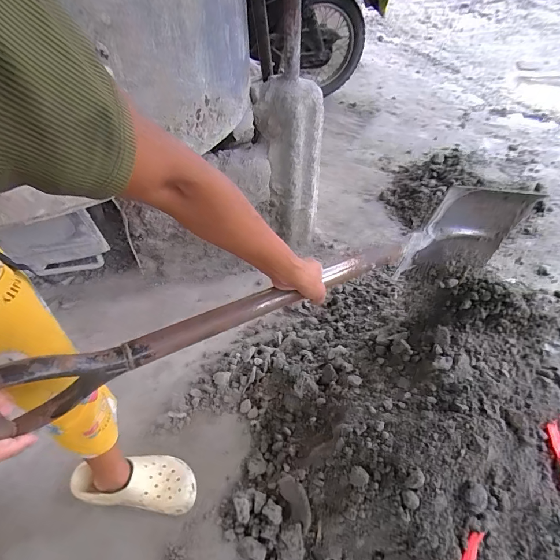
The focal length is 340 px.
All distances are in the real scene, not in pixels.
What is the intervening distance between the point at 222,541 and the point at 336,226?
46.55 inches

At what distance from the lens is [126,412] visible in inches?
33.53

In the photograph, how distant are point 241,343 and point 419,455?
583 mm

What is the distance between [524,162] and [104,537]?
2.452m

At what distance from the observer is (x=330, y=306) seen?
3.852 feet

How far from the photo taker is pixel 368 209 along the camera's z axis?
1.626 meters

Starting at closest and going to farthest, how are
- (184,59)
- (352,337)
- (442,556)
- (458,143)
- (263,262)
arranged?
(263,262) → (442,556) → (184,59) → (352,337) → (458,143)

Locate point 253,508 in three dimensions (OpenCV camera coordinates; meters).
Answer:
(-0.059, 0.488, 0.703)

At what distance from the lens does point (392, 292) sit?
3.646ft

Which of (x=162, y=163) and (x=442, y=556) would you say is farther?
(x=442, y=556)

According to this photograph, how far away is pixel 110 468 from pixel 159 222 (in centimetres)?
69.0

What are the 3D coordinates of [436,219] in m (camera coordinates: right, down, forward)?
(0.298, -0.115, 0.681)

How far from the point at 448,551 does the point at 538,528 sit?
0.229 m

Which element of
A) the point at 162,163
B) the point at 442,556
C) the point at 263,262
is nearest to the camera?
the point at 162,163

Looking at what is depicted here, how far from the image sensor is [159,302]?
3.809 ft

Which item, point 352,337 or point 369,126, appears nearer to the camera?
point 352,337

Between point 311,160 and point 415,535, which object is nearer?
point 415,535

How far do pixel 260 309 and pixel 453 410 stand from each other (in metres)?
0.447

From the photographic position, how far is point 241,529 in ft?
2.266

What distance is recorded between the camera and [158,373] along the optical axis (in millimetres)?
972

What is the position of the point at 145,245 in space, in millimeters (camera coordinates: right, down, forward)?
(-450, -113, 1110)

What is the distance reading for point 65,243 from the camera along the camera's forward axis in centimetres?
102.2

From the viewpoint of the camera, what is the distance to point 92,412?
0.541 meters
